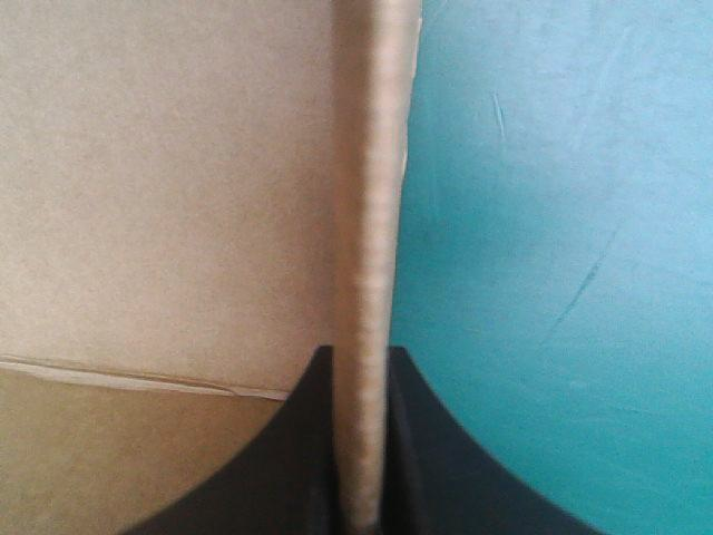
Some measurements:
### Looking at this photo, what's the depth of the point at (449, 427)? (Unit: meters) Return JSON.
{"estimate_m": 0.086}

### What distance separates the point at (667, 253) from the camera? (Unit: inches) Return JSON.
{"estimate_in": 6.1}

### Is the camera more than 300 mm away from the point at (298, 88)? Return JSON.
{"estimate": false}

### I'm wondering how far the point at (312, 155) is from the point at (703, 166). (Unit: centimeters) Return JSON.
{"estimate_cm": 10.5}

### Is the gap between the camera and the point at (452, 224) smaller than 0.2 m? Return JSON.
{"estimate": true}

